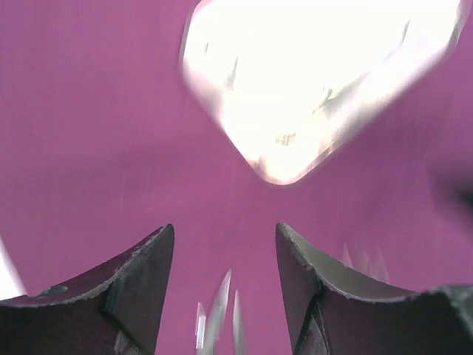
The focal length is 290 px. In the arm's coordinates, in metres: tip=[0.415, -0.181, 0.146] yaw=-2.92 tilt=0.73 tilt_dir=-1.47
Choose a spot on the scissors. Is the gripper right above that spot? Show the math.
Scissors: at (208, 328)
Spot straight below the gripper: (215, 189)
Error right in the image ~ -0.009 m
Error up in the image ~ -0.143 m
Image right, in the arm's axes = (cos(yaw), sin(yaw)) = (cos(-2.92), sin(-2.92)) = (-0.976, -0.220)
Image up, in the arm's axes = (-sin(yaw), cos(yaw)) = (0.220, -0.976)
Move = error right * image right + error up * image up = -0.009 * (-0.976, -0.220) + (-0.143) * (0.220, -0.976) = (-0.023, 0.142) m
Goal = tip + move = (0.415, -0.181) + (-0.023, 0.142) = (0.392, -0.039) m
Distance to move = sqrt((-0.023)**2 + 0.142**2) = 0.144 m
Lined up (within 0.02 m)? 0.144 >= 0.02, so no
